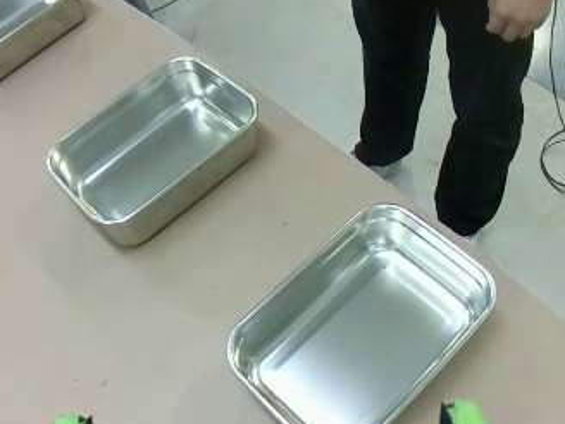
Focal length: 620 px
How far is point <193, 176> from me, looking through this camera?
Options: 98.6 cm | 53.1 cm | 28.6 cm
53.1 cm
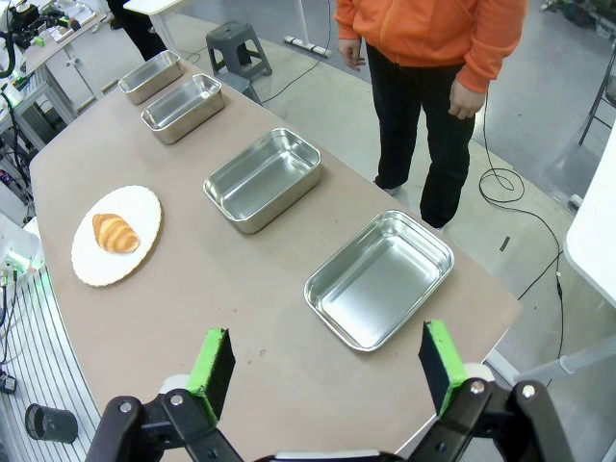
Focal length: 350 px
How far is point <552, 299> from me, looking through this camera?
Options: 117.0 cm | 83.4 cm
117.0 cm
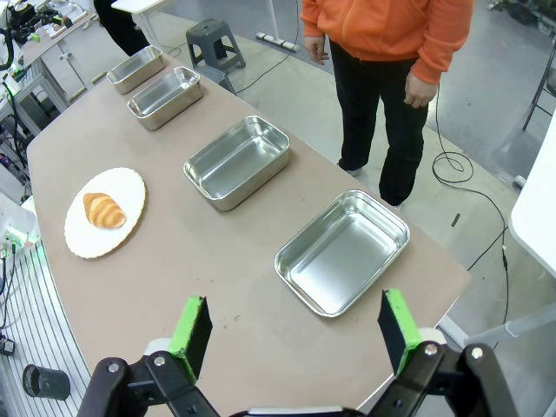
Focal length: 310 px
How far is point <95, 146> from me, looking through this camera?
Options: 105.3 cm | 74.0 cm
74.0 cm
